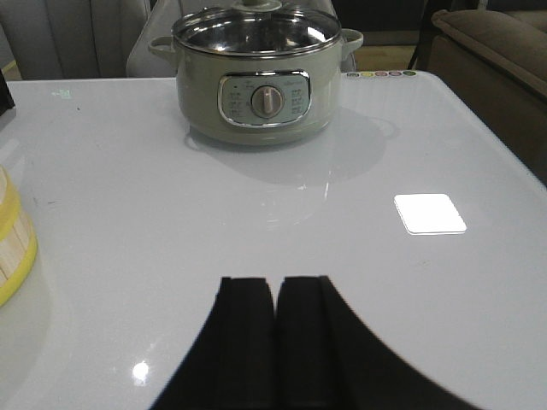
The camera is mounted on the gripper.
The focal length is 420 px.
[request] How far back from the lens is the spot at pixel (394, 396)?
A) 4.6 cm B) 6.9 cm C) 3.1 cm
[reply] B
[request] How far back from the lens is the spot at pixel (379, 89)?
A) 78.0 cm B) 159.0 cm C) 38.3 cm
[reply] A
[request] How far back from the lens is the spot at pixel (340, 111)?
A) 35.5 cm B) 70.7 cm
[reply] B
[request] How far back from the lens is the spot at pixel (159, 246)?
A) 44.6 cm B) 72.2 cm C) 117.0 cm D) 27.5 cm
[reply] A
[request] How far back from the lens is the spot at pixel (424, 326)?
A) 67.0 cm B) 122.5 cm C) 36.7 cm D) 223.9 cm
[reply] C
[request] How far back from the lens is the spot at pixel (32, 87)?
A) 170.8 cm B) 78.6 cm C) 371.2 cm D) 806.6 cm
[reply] B
